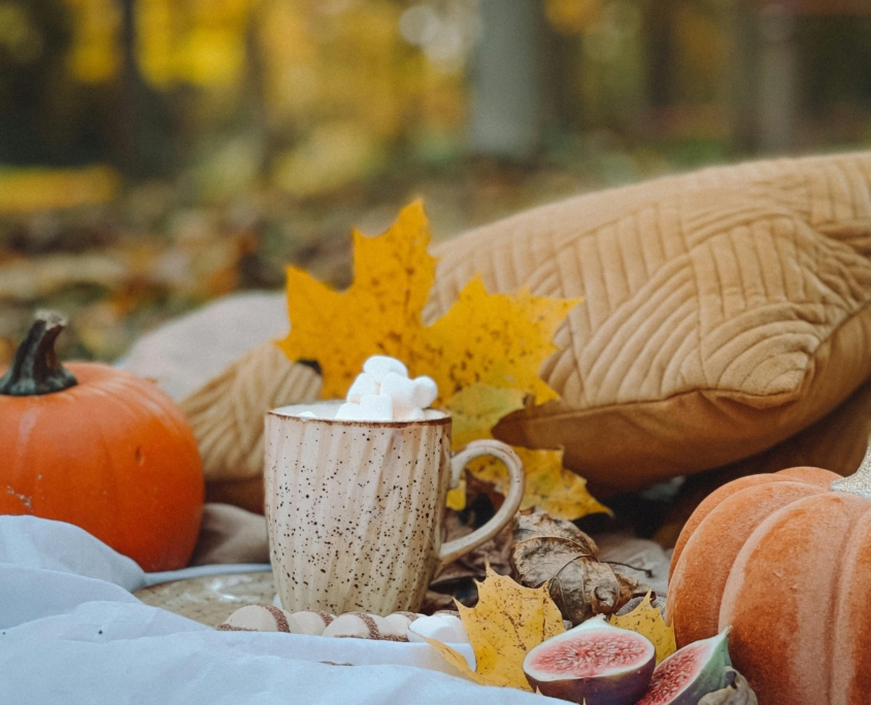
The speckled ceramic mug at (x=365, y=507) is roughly 9.8 cm across.
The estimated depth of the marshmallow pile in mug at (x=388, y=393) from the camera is 64.8 cm.
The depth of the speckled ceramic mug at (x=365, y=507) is 63.1 cm.
